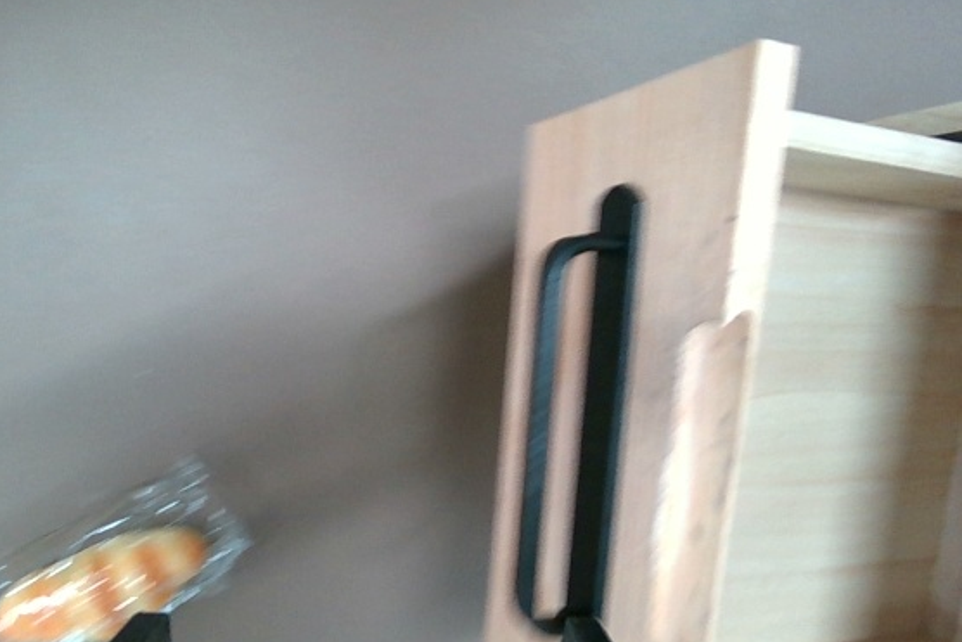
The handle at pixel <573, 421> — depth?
approximately 25.4 centimetres
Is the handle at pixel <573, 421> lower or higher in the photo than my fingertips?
higher
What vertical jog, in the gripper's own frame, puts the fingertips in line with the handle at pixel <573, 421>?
up by 2.1 centimetres
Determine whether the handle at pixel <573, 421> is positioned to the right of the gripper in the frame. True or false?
true
